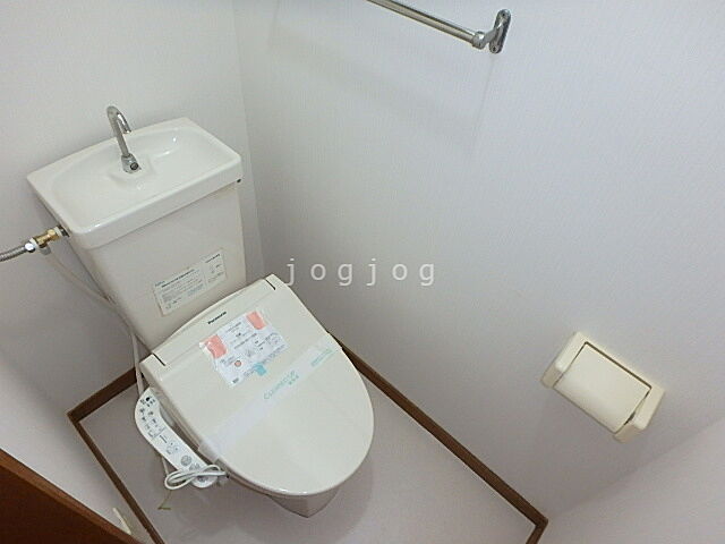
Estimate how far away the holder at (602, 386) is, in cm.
81.3
